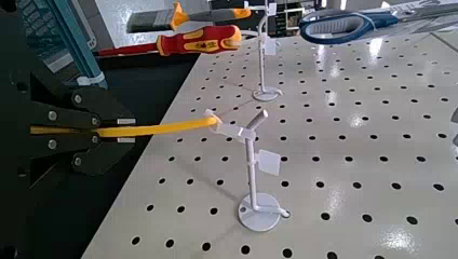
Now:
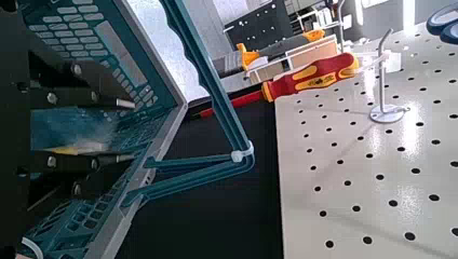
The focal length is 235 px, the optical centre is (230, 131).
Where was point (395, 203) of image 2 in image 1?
[227, 159]
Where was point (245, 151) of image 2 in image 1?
[91, 78]
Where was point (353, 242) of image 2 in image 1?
[179, 181]
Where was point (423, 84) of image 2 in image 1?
[305, 78]
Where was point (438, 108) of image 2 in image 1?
[301, 97]
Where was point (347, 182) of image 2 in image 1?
[204, 139]
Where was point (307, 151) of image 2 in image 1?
[191, 111]
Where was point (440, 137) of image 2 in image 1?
[287, 118]
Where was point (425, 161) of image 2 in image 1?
[266, 133]
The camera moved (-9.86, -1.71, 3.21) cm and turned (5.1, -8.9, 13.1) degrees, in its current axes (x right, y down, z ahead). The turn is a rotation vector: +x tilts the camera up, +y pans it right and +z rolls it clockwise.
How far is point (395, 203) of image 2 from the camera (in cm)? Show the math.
Match in image 1: (227, 159)
Lens distortion: small
With the camera's turn undone = (227, 159) rotated by (-5.1, 8.9, -13.1) degrees = (273, 177)
Disparity in x = 273 - 395 = -122 px
Pixels from centre = 273 - 230 = 43 px
Depth = (focal length * move right - pixels from centre * move ahead) / disparity = (235 * (-9.86) - 43 * 3.21) / (-122) = (-2317.1 - 138.03) / (-122) = -2455.13 / (-122) = 20.1 cm
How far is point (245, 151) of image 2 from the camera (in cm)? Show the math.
Match in image 1: (91, 78)
Lens distortion: small
With the camera's turn undone = (91, 78) rotated by (-5.1, 8.9, -13.1) degrees = (132, 129)
Disparity in x = 132 - 245 = -113 px
Pixels from centre = 132 - 230 = -98 px
Depth = (focal length * move right - pixels from centre * move ahead) / disparity = (235 * (-9.86) - (-98) * 3.21) / (-113) = (-2317.1 - (-314.58)) / (-113) = -2002.52 / (-113) = 17.7 cm
